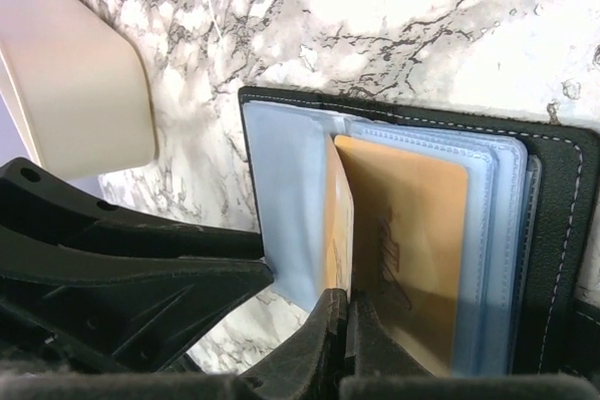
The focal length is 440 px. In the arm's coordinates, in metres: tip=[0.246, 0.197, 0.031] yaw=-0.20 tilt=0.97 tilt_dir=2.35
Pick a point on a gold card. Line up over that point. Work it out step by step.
Gold card: pixel (408, 185)
Going straight down, the gripper lands at: (393, 280)
Error right in the picture ≈ 0.016 m
Error up in the picture ≈ 0.041 m
Picture right, in the arm's axes = (cos(yaw), sin(yaw)) = (cos(-0.20), sin(-0.20)) = (0.980, -0.199)
Picture up, in the arm's axes = (-sin(yaw), cos(yaw)) = (0.199, 0.980)
Move = error right × picture right + error up × picture up = 0.016 × (0.980, -0.199) + 0.041 × (0.199, 0.980) = (0.024, 0.037) m
New position = tip + move = (0.246, 0.197) + (0.024, 0.037) = (0.270, 0.234) m
Distance to move = √(0.024² + 0.037²) = 0.044 m
Already lined up (within 0.02 m)? 0.044 ≥ 0.02, so no
